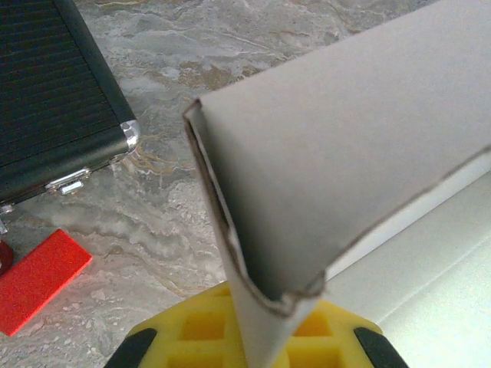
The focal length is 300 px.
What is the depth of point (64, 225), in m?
0.22
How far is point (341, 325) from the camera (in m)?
0.06
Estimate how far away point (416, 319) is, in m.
0.15
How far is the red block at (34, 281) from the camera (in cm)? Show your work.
Real span ≈ 2.9 cm
Edges: (18, 264), (51, 298)
Span in the image = √((51 − 18)² + (298 − 264)²) = 47 px
Distance = focal length × real span ÷ span in the image = 300 × 2.9 ÷ 47 = 18.5 cm
